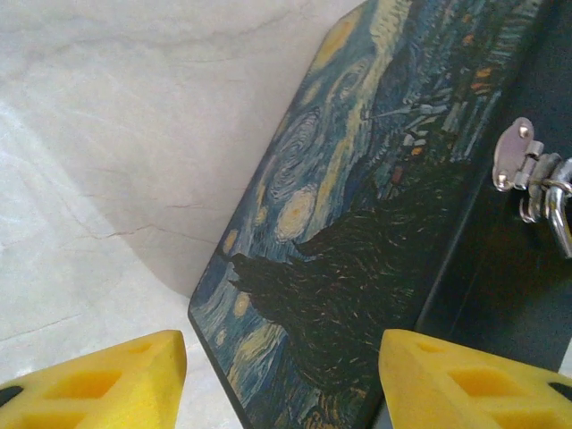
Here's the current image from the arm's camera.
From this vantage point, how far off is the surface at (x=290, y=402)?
12 centimetres
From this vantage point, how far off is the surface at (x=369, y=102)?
16 centimetres
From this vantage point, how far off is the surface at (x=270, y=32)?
25 centimetres
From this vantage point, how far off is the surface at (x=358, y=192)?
14 centimetres
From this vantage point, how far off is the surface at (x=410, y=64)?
15 centimetres
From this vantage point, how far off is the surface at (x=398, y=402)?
8 centimetres
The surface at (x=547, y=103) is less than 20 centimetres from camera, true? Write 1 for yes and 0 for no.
1
